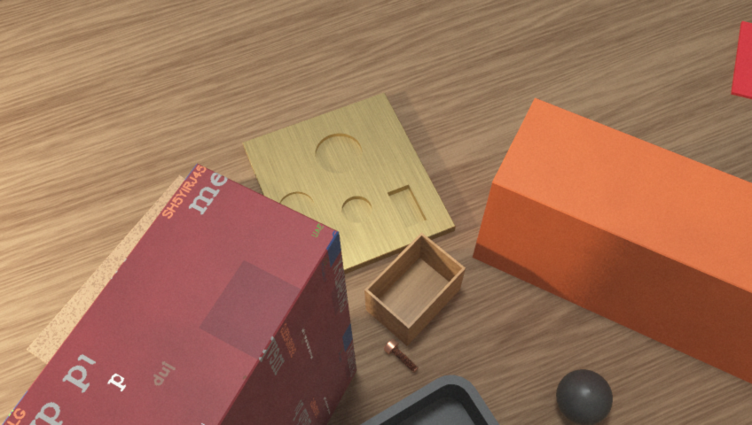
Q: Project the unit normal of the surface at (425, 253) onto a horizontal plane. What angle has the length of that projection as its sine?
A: ~90°.
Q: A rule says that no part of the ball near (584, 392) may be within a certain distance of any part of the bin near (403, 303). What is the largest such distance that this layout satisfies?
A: ~10.4 centimetres.
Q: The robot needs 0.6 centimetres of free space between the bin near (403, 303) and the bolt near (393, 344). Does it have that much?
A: Nope.
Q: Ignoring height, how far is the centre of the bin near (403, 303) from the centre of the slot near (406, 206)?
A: ~8.1 centimetres.
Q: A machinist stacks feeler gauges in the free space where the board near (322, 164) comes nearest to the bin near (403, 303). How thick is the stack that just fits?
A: ~0.9 centimetres.
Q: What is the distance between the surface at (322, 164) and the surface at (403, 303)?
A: ~14.6 centimetres.
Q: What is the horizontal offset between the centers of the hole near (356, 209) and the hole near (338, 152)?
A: ~5.8 centimetres.
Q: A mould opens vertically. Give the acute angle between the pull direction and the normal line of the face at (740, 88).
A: ~0°.
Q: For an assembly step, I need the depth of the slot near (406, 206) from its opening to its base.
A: ~0.8 centimetres.
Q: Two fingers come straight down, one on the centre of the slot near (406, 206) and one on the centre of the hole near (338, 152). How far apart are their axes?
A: ~7.9 centimetres.
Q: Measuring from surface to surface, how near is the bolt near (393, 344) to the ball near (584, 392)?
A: ~10.3 centimetres.
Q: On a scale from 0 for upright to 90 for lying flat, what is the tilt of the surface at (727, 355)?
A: ~0°.
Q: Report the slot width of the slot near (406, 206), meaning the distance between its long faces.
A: ~2.0 centimetres.
